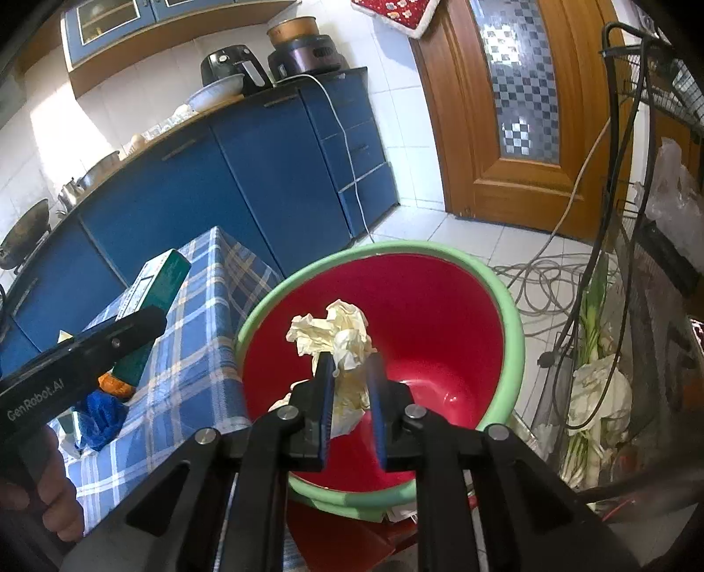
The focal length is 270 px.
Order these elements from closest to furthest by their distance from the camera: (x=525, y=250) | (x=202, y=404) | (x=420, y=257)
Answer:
(x=202, y=404) < (x=420, y=257) < (x=525, y=250)

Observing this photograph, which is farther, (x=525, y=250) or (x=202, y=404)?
(x=525, y=250)

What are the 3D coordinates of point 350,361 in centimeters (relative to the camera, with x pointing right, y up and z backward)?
(0.1, -3.1, -11.8)

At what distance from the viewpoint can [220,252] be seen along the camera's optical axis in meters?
0.369

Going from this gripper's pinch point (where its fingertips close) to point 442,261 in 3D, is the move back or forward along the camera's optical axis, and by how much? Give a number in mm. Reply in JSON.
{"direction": "forward", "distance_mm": 111}

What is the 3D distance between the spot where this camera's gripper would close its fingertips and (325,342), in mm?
18

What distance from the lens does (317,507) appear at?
14.1cm

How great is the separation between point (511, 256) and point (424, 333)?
0.813m

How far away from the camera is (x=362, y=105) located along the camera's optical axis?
101.9 cm

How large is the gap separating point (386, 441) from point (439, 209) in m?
1.372

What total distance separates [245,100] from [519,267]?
1115 mm

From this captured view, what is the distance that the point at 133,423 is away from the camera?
17.1 cm

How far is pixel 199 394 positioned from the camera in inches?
6.91

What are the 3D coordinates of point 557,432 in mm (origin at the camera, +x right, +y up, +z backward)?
(465, -314, -405)

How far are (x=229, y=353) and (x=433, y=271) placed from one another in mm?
204

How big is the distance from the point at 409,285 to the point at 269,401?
7.59 inches

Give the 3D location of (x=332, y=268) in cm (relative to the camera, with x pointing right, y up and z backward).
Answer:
(-1.8, 2.5, -29.4)

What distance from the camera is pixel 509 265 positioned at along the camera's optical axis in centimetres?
89.1

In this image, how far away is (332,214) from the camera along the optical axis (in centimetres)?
110.3

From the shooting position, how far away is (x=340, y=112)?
94.9 centimetres

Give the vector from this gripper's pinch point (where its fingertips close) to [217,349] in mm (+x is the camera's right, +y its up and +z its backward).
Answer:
(-113, -13, -78)

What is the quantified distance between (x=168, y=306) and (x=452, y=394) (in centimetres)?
37.7

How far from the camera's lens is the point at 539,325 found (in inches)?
26.78

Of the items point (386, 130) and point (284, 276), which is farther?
point (386, 130)

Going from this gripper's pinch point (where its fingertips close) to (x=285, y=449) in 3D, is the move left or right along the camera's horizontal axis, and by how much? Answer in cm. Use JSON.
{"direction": "left", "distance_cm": 1.9}

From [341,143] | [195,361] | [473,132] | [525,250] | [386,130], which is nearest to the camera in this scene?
[195,361]
